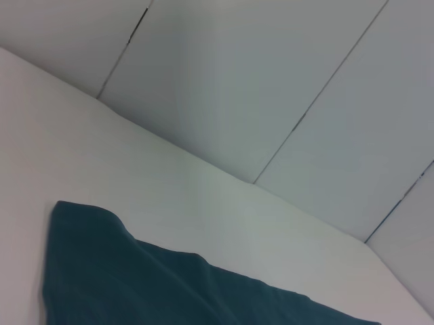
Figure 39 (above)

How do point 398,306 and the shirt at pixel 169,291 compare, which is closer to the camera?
The shirt at pixel 169,291, it seems.

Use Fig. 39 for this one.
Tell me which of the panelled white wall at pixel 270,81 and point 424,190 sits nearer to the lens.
The nearer one is the panelled white wall at pixel 270,81.

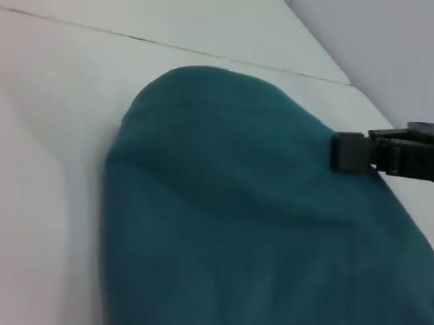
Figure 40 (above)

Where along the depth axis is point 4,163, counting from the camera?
That's 23.3 cm.

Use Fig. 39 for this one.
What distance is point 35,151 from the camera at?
The camera is 49.6 cm from point 35,151.

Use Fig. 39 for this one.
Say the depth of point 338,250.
About 89.6 cm from the camera.

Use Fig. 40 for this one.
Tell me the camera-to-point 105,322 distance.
Estimated at 21.1 cm.

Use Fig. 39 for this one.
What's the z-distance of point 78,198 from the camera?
It's roughly 46.2 cm from the lens.

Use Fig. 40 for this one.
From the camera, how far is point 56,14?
About 35.4 cm from the camera.

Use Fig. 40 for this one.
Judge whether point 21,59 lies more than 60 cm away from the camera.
no

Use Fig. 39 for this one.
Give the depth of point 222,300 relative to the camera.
Roughly 44.0 cm from the viewpoint.

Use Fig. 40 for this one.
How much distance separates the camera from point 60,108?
It's about 28.7 cm away.

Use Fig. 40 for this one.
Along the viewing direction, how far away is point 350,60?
Point 350,60 sits about 81.5 cm away.

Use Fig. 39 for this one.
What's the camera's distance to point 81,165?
It's about 53.2 cm away.

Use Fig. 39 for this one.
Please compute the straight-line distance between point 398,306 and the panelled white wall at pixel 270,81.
The distance is about 51.2 cm.

